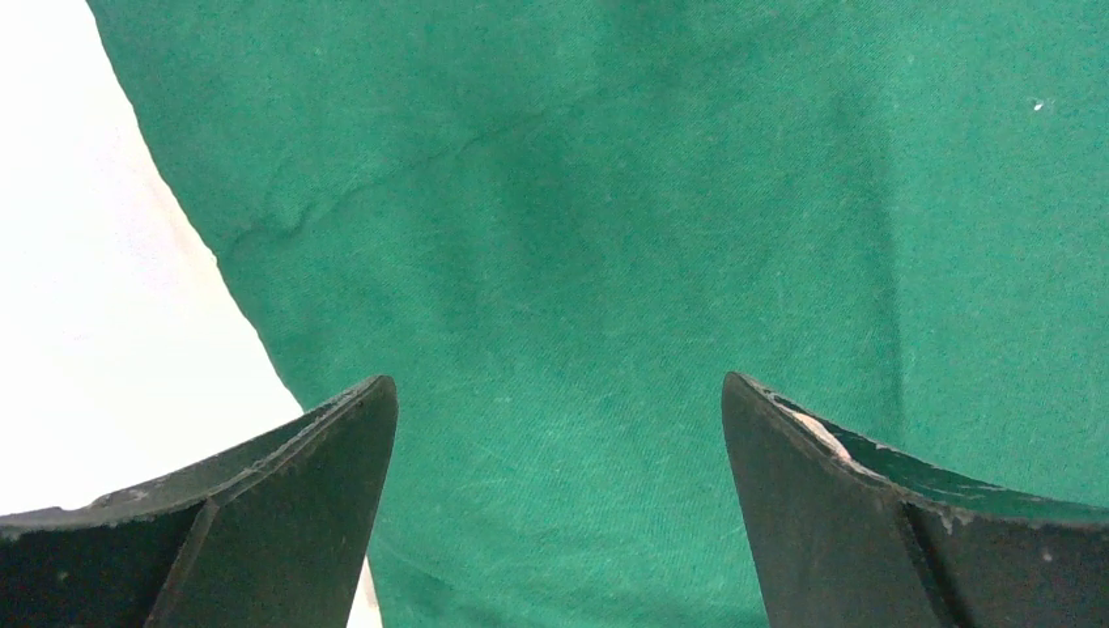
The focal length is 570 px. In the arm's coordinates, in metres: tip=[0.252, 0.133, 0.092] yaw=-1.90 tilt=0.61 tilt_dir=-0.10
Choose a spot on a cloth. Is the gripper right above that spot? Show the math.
Cloth: at (552, 208)
Spot straight below the gripper: (590, 301)
Offset right in the picture ≈ -0.015 m
Offset up in the picture ≈ 0.037 m
Picture right, in the arm's axes = (cos(yaw), sin(yaw)) = (cos(-1.90), sin(-1.90)) = (-0.323, -0.946)
Picture up, in the arm's axes = (-sin(yaw), cos(yaw)) = (0.946, -0.323)
Move = offset right · picture right + offset up · picture up = -0.015 · (-0.323, -0.946) + 0.037 · (0.946, -0.323) = (0.040, 0.002) m
New position = tip + move = (0.252, 0.133) + (0.040, 0.002) = (0.292, 0.135) m
Length of the move = √(0.040² + 0.002²) = 0.040 m
Lined up (within 0.02 m)? 0.040 ≥ 0.02, so no
